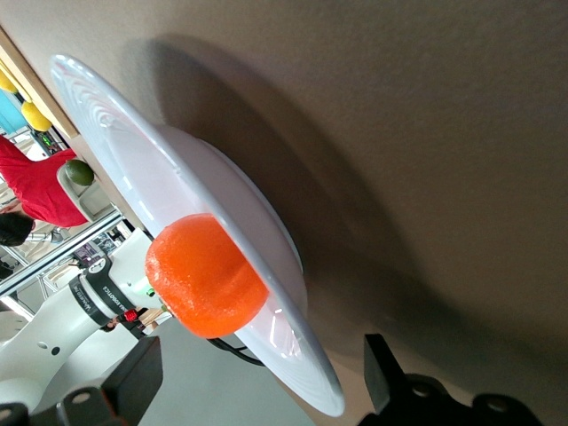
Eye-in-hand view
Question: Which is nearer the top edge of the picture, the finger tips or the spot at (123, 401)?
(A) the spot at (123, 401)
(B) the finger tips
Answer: (B)

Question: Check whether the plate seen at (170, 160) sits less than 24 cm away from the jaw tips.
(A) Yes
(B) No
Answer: (A)

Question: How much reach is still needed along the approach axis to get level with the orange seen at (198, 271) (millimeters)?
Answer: 9 mm

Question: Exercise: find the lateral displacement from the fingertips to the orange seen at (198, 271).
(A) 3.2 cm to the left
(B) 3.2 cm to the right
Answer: (A)

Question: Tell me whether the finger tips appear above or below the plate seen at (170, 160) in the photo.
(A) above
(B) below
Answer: (B)

